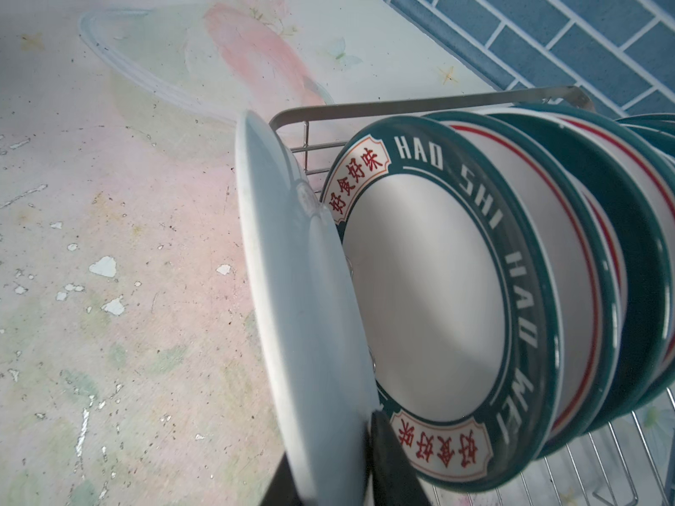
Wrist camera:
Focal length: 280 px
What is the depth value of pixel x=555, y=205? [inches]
That's 4.7 inches.
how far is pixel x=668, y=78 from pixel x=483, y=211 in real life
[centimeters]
It's about 41.9 centimeters.
